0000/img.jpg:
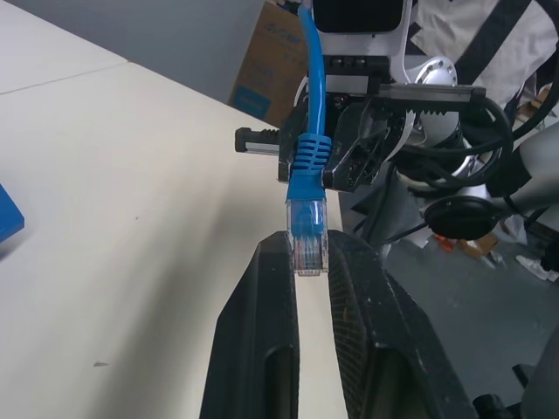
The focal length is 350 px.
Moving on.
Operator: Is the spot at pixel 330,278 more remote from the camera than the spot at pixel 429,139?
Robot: no
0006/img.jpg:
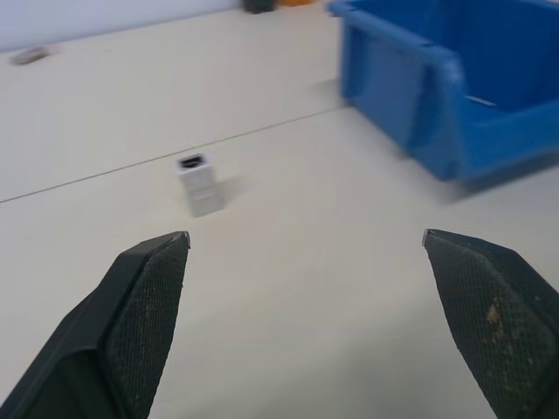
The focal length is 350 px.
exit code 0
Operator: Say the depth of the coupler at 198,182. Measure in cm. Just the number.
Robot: 21
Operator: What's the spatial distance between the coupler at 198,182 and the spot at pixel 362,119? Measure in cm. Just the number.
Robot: 17
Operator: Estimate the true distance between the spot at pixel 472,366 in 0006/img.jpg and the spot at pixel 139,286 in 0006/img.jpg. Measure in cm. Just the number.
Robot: 7
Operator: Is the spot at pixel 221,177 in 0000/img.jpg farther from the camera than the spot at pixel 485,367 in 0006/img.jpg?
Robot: yes
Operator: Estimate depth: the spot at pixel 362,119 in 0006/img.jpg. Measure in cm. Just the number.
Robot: 30
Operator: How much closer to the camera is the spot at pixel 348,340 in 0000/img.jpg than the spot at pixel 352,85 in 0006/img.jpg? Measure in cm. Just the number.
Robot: 23
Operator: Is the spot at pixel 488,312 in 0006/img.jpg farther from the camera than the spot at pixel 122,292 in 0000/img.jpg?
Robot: no
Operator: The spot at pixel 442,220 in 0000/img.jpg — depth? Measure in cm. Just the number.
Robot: 34
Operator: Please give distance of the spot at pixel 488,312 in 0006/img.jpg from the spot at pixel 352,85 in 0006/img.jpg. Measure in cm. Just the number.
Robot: 27
